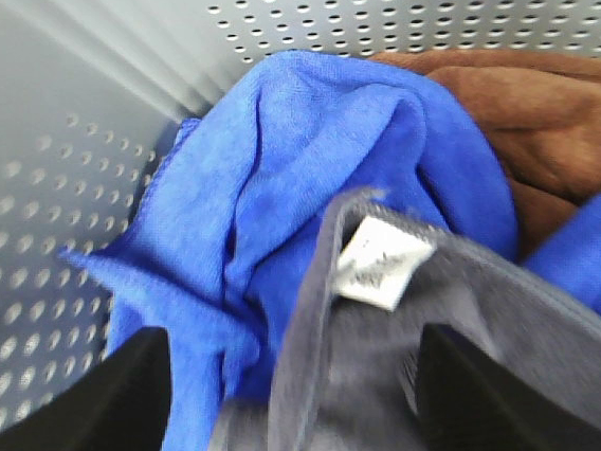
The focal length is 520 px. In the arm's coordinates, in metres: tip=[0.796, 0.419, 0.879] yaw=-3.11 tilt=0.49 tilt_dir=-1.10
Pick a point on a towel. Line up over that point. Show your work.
Towel: pixel (379, 376)
Going straight down, the gripper lands at: (316, 341)
Offset right in the picture ≈ 0.018 m
Offset up in the picture ≈ -0.012 m
Picture right, in the arm's axes = (cos(yaw), sin(yaw)) = (cos(-3.11), sin(-3.11)) = (-1.000, -0.032)
Picture up, in the arm's axes = (-sin(yaw), cos(yaw)) = (0.032, -1.000)
Move = offset right × picture right + offset up × picture up = 0.018 × (-1.000, -0.032) + (-0.012) × (0.032, -1.000) = (-0.018, 0.011) m
New position = tip + move = (0.796, 0.419) + (-0.018, 0.011) = (0.778, 0.430) m
Distance to move = √((-0.018)² + 0.011²) = 0.021 m
Lined up before moving (within 0.02 m)? 0.021 ≥ 0.02, so no
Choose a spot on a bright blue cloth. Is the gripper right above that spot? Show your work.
Bright blue cloth: pixel (305, 175)
Going straight down, the gripper lands at: (316, 341)
Offset right in the picture ≈ -0.010 m
Offset up in the picture ≈ 0.056 m
Picture right, in the arm's axes = (cos(yaw), sin(yaw)) = (cos(-3.11), sin(-3.11)) = (-1.000, -0.032)
Picture up, in the arm's axes = (-sin(yaw), cos(yaw)) = (0.032, -1.000)
Move = offset right × picture right + offset up × picture up = -0.010 × (-1.000, -0.032) + 0.056 × (0.032, -1.000) = (0.012, -0.056) m
New position = tip + move = (0.796, 0.419) + (0.012, -0.056) = (0.808, 0.363) m
Distance to move = √(0.012² + (-0.056)²) = 0.057 m
Lined up (within 0.02 m)? 0.057 ≥ 0.02, so no
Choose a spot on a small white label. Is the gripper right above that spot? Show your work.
Small white label: pixel (379, 266)
Going straight down, the gripper lands at: (316, 341)
Offset right in the picture ≈ 0.018 m
Offset up in the picture ≈ 0.022 m
Picture right, in the arm's axes = (cos(yaw), sin(yaw)) = (cos(-3.11), sin(-3.11)) = (-1.000, -0.032)
Picture up, in the arm's axes = (-sin(yaw), cos(yaw)) = (0.032, -1.000)
Move = offset right × picture right + offset up × picture up = 0.018 × (-1.000, -0.032) + 0.022 × (0.032, -1.000) = (-0.017, -0.023) m
New position = tip + move = (0.796, 0.419) + (-0.017, -0.023) = (0.779, 0.396) m
Distance to move = √((-0.017)² + (-0.023)²) = 0.029 m
Lined up (within 0.02 m)? 0.029 ≥ 0.02, so no
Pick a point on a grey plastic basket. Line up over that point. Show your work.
Grey plastic basket: pixel (51, 155)
Going straight down, the gripper lands at: (316, 341)
Offset right in the picture ≈ -0.082 m
Offset up in the picture ≈ 0.056 m
Picture right, in the arm's axes = (cos(yaw), sin(yaw)) = (cos(-3.11), sin(-3.11)) = (-1.000, -0.032)
Picture up, in the arm's axes = (-sin(yaw), cos(yaw)) = (0.032, -1.000)
Move = offset right × picture right + offset up × picture up = -0.082 × (-1.000, -0.032) + 0.056 × (0.032, -1.000) = (0.084, -0.053) m
New position = tip + move = (0.796, 0.419) + (0.084, -0.053) = (0.880, 0.366) m
Distance to move = √(0.084² + (-0.053)²) = 0.099 m
Lined up before moving (within 0.02 m)? 0.099 ≥ 0.02, so no
